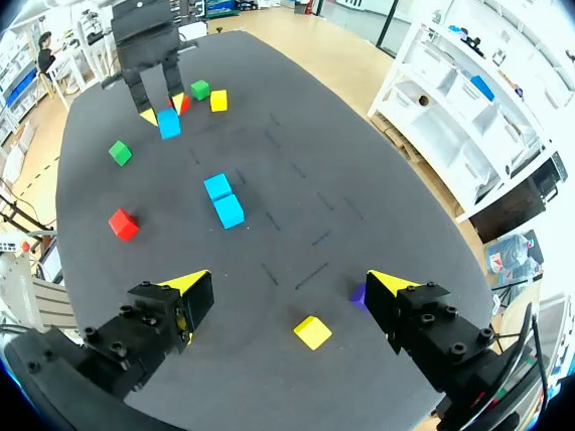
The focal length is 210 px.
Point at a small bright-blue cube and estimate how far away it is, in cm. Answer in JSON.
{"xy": [228, 206], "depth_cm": 25.9}
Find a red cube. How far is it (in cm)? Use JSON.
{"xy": [123, 226], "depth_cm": 21.7}
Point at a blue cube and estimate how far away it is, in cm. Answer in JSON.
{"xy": [167, 118], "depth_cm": 24.7}
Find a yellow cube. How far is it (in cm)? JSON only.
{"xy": [311, 331], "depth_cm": 20.5}
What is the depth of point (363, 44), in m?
2.468
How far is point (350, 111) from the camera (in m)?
0.432
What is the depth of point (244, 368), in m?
0.196
